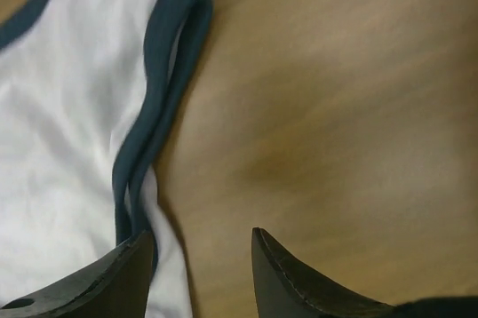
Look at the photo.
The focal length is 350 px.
Question: Which way, up or down in the image, would the white cloth at (27, 136) have to slide to end up at the navy-edged strap at (185, 7)?
Answer: Up

Question: If the navy-edged strap at (185, 7) stays put, which way does the white cloth at (27, 136) go to reach it, right or left?
Answer: Right

